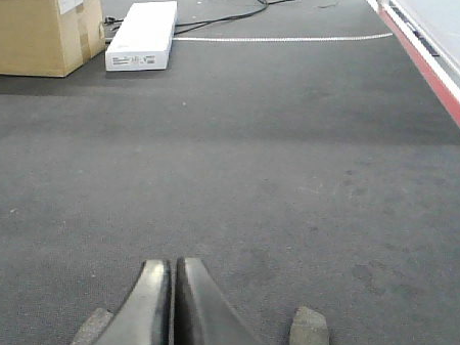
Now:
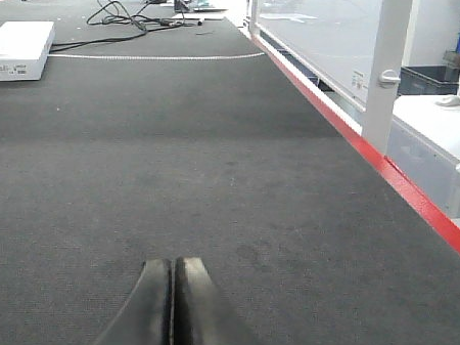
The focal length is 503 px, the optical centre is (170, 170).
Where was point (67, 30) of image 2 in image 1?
[189, 5]
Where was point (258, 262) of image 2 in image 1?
[371, 284]
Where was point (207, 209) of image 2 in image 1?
[324, 223]
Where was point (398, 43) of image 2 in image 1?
out of view
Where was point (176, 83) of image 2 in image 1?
[297, 72]
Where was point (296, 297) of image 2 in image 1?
[406, 323]
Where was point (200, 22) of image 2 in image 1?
out of view
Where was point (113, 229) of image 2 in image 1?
[239, 238]
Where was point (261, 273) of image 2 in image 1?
[374, 296]
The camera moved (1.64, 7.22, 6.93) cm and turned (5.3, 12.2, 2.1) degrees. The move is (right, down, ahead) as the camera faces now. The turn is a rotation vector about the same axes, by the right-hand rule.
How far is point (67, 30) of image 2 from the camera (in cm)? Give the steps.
Match in image 1: (189, 5)
Lens distortion: small
Without the rotation = (189, 5) rotated by (-5.3, -12.2, -2.1) degrees = (77, 55)
Disparity in y = 55 − 30 = 25 px
Pixels from centre = 55 − 170 = -115 px
Depth = (focal length × move down − pixels from centre × move ahead) / disparity = (503 × 7.22 − (-115) × 6.93) / 25 = (3631.66 − (-796.95)) / 25 = 4428.61 / 25 = 177.1 cm
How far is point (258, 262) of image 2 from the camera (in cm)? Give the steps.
Match in image 1: (371, 284)
Lens distortion: small
Without the rotation = (371, 284) rotated by (-5.3, -12.2, -2.1) degrees = (263, 320)
Disparity in y = 320 − 262 = 58 px
Pixels from centre = 320 − 170 = 150 px
Depth = (focal length × move down − pixels from centre × move ahead) / disparity = (503 × 7.22 − 150 × 6.93) / 58 = (3631.66 − 1039.5) / 58 = 2592.16 / 58 = 44.7 cm
